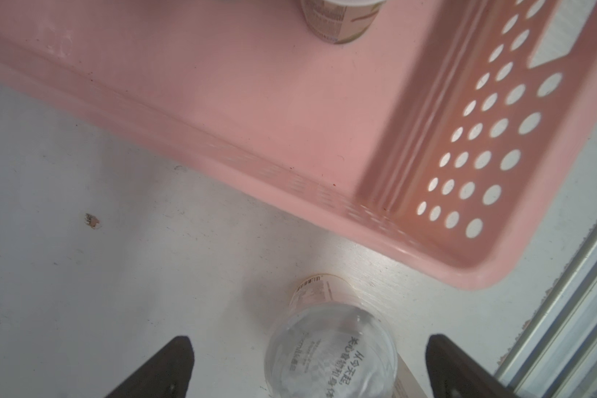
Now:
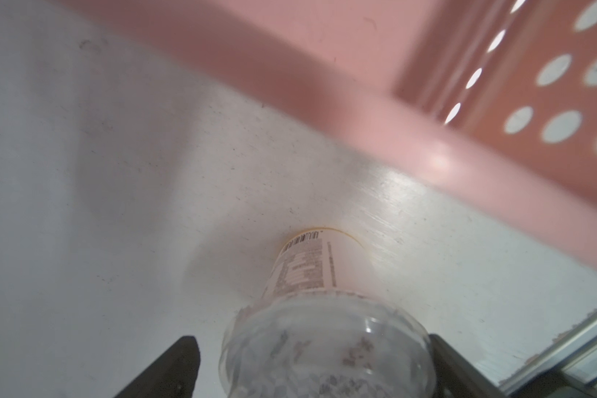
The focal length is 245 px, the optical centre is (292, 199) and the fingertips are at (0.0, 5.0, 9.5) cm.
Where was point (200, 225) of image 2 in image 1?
[234, 276]
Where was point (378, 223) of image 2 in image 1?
[355, 271]
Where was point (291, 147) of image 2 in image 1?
[297, 223]
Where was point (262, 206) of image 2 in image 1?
[276, 262]
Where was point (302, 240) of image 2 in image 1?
[309, 282]
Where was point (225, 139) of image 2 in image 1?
[255, 218]
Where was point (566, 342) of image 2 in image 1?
[508, 365]
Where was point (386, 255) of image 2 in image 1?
[364, 295]
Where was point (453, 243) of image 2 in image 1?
[408, 284]
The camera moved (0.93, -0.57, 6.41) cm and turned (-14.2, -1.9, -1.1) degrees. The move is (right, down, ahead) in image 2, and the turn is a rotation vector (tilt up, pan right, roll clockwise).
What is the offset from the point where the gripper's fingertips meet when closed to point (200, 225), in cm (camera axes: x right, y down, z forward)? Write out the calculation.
Same point in image 1: (234, 276)
Lens distortion: small
Corrected for the turn = (234, 276) rotated by (14.2, 1.9, 1.1) degrees = (244, 212)
Disparity in x = 244 - 200 = 44 px
Pixels from centre = 244 - 292 = -48 px
Depth = (focal length * move right - pixels from centre * move ahead) / disparity = (245 * 0.93 - (-48) * 6.41) / 44 = (227.85 - (-307.68)) / 44 = 535.53 / 44 = 12.2 cm
Right of the camera = (x - centre x) * depth / focal length = (200 - 292) * 12.2 / 245 = -4.6 cm
Down from the camera = (y - centre y) * depth / focal length = (225 - 199) * 12.2 / 245 = 1.3 cm
Offset = (right, down, depth) - fingertips = (-4.6, 1.3, 12.2) - (0.0, 5.0, 9.5) = (-4.6, -3.7, 2.7) cm
Between the fingers? no
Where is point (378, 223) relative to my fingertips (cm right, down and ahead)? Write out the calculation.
Same point in image 1: (355, 271)
Lens distortion: small
Corrected for the turn = (355, 271) rotated by (14.2, 1.9, 1.1) degrees = (360, 210)
Disparity in x = 360 - 378 = -18 px
Pixels from centre = 360 - 292 = 68 px
Depth = (focal length * move right - pixels from centre * move ahead) / disparity = (245 * 0.93 - 68 * 6.41) / (-18) = (227.85 - 435.88) / (-18) = -208.03 / (-18) = 11.6 cm
Right of the camera = (x - centre x) * depth / focal length = (378 - 292) * 11.6 / 245 = 4.1 cm
Down from the camera = (y - centre y) * depth / focal length = (223 - 199) * 11.6 / 245 = 1.1 cm
Offset = (right, down, depth) - fingertips = (4.1, 1.1, 11.6) - (0.0, 5.0, 9.5) = (4.1, -3.9, 2.1) cm
Between the fingers? no
